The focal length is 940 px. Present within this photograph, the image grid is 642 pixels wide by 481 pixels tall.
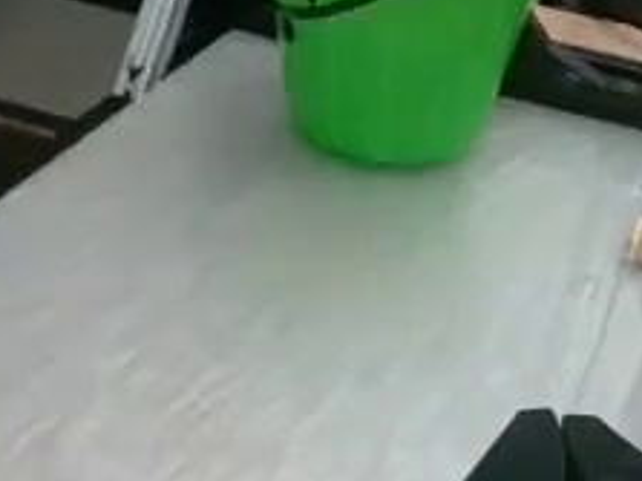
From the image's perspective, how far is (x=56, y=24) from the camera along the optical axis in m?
2.601

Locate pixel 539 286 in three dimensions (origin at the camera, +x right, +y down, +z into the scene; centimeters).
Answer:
(10.5, 2.2, 43.8)

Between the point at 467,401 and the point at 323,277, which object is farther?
the point at 323,277

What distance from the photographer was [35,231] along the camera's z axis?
0.457m

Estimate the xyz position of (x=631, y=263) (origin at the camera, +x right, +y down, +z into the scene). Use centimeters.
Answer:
(15.7, 1.1, 45.8)

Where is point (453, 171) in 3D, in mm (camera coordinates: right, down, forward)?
(75, -38, 523)

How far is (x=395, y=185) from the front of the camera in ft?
1.659

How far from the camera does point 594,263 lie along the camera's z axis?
0.456 metres

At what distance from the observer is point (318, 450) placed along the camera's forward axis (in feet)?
1.147

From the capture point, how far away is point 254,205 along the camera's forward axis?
483mm

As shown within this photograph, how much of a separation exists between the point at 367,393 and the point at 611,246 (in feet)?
0.559

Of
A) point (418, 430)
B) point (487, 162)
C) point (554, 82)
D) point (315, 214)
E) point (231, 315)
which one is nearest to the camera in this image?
point (418, 430)

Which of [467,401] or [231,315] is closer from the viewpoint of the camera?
[467,401]

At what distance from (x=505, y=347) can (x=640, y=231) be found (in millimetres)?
116

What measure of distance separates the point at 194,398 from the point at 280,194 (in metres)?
0.152

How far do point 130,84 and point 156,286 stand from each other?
202 mm

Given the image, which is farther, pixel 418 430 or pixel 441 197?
pixel 441 197

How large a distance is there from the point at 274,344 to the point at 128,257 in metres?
0.088

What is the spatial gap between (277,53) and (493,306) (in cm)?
27.8

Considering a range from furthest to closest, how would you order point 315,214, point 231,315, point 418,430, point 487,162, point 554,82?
1. point 554,82
2. point 487,162
3. point 315,214
4. point 231,315
5. point 418,430

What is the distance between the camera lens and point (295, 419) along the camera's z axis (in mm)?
364

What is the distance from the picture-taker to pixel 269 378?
1.253 feet

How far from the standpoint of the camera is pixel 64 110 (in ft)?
7.262
